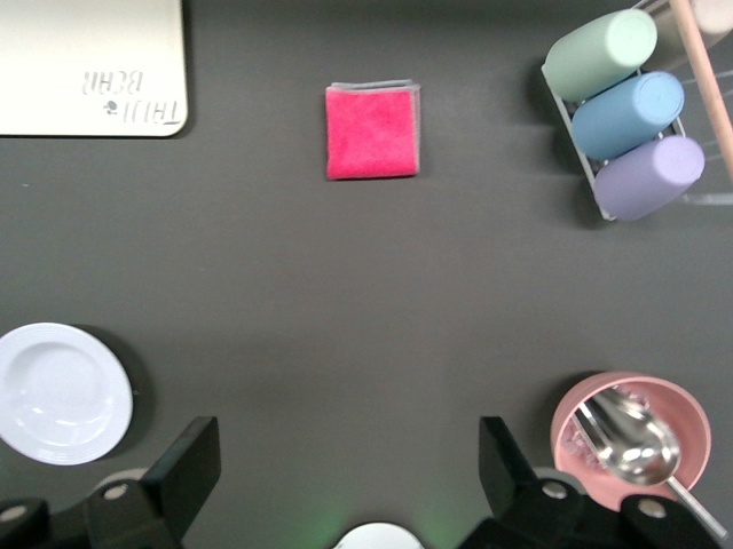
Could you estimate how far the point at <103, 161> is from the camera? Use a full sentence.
The depth of the point at <103, 161> is 60.9cm.

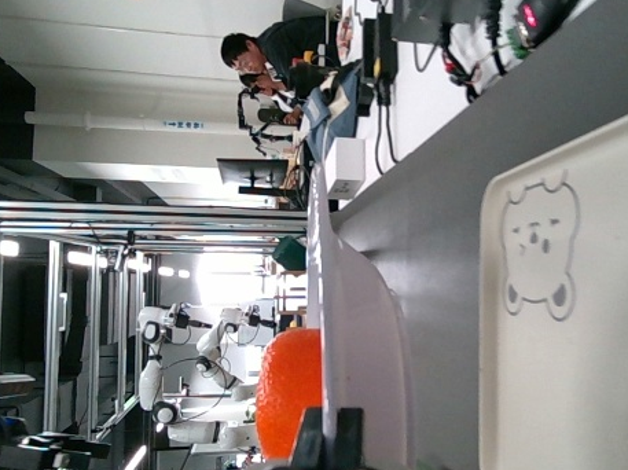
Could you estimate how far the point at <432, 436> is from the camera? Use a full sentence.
The depth of the point at <432, 436> is 59.5cm.

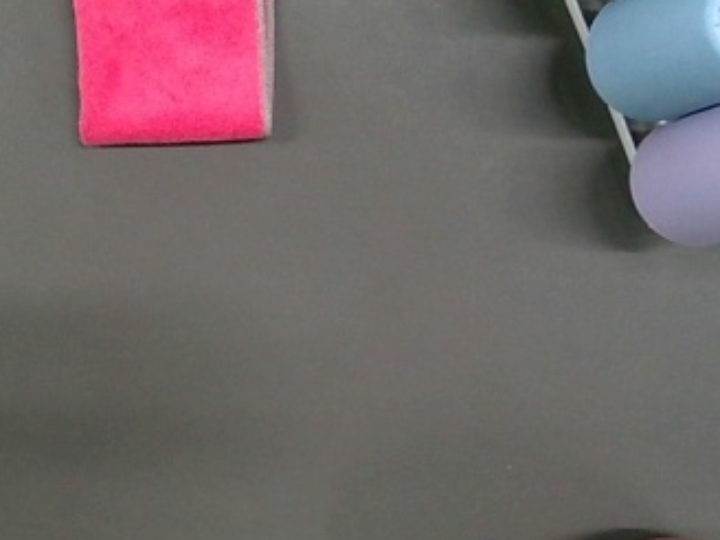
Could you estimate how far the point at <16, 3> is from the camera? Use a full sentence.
The depth of the point at <16, 3> is 51.1cm.

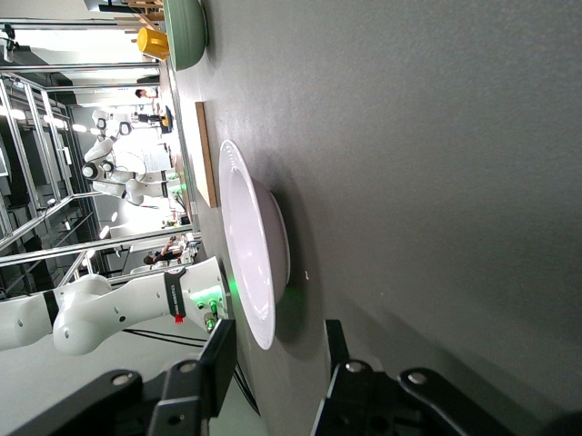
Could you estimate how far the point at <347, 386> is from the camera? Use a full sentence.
The depth of the point at <347, 386> is 10.5cm.

